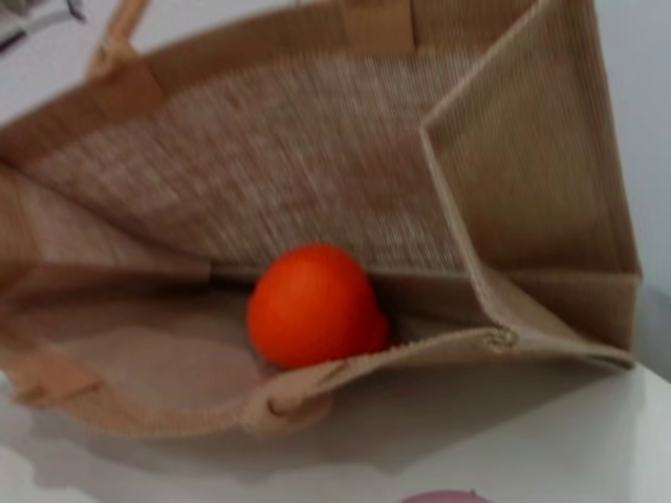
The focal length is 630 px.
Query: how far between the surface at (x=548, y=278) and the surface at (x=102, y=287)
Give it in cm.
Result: ~30.3 cm.
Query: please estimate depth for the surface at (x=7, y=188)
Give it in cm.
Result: ~42.2 cm.
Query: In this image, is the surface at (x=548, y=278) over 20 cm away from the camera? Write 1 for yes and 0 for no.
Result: 1
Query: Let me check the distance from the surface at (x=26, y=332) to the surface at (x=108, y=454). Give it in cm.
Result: ~10.4 cm.
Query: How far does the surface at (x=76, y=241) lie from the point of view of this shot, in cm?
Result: ~43.6 cm.
